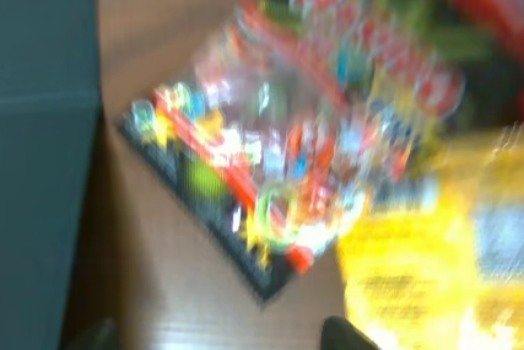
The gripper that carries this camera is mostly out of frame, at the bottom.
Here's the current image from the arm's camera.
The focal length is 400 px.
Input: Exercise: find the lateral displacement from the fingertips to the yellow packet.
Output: 10.3 centimetres right
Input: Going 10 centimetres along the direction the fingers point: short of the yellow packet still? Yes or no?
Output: no
